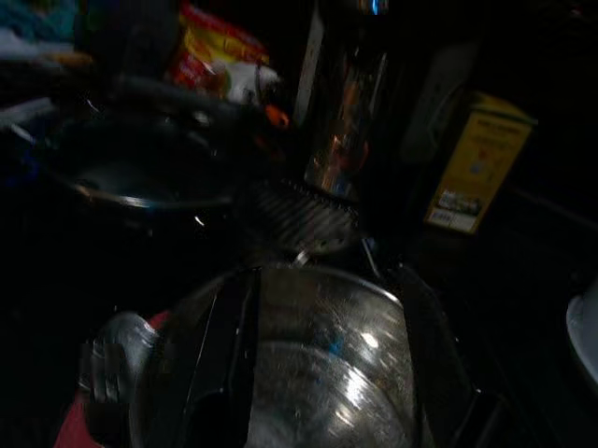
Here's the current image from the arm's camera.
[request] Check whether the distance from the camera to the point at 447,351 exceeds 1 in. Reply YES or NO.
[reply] YES
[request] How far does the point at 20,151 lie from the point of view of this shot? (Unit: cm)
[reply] That's 42.2 cm.
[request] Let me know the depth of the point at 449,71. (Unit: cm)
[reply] Looks like 34.2 cm.
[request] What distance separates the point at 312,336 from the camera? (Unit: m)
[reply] Around 0.223 m.
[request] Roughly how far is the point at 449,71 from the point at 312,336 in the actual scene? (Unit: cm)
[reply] Estimated: 26.6 cm.
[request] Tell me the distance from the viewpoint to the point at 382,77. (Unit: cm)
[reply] Maybe 32.4 cm.
